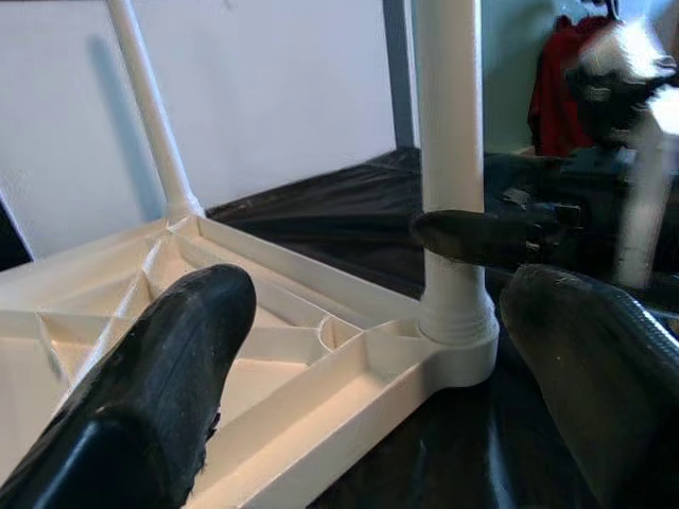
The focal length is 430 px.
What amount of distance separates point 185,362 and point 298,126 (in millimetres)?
850

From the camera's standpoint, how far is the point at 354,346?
29.9 cm

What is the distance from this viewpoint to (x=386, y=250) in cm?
48.5

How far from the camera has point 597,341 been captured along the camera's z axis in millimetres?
71

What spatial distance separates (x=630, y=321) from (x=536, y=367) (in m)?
0.03

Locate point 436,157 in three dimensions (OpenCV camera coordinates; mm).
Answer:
(50, -54, 238)

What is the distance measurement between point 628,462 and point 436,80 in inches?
8.02

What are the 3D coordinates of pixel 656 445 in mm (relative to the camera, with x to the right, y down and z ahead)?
(44, 27, 60)

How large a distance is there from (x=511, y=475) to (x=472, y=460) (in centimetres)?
2.0

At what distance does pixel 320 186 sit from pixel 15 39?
48.7 cm

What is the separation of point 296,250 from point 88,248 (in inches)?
11.07

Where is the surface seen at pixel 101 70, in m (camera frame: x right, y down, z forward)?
(-0.367, -0.278, 0.645)

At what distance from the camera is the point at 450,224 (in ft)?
0.76

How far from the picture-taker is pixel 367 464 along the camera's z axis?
24.1 centimetres

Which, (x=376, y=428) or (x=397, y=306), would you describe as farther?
(x=397, y=306)

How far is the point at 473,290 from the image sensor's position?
0.882ft

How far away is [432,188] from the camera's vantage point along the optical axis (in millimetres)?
244

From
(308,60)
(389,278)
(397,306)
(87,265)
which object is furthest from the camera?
(308,60)

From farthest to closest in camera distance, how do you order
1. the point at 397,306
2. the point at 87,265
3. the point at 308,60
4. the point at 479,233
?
the point at 308,60, the point at 87,265, the point at 397,306, the point at 479,233

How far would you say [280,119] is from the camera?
84.2cm

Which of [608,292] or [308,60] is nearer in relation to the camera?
[608,292]

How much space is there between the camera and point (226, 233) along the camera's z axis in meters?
0.56

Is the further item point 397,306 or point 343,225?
point 343,225
